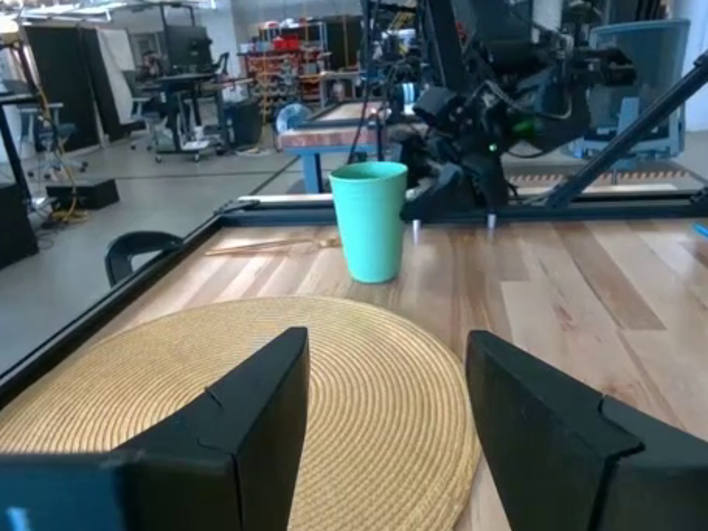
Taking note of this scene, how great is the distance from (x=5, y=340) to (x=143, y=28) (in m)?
3.435

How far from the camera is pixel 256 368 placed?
0.271 ft

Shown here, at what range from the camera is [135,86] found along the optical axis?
15.229 ft

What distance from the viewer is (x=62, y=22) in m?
4.150

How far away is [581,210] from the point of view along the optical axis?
0.701 metres

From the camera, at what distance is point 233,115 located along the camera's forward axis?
4966 millimetres

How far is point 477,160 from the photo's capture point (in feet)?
1.645

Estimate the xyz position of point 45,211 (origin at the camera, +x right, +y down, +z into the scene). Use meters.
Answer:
(-2.277, -0.396, 3.674)

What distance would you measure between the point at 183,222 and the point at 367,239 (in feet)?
10.658

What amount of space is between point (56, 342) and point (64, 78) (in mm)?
4567

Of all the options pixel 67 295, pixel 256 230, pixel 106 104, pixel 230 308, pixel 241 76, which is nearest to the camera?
pixel 230 308

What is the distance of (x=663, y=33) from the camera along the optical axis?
78.45 inches

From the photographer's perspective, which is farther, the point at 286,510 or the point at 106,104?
the point at 106,104

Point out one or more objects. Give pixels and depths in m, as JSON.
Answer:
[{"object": "woven placemat", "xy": [367, 395], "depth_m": 0.379}]

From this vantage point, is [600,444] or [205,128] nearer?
[600,444]

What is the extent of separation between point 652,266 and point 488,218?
0.225 m

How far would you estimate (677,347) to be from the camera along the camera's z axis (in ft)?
1.351

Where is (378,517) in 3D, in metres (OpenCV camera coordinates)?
(0.013, 0.140, 0.278)
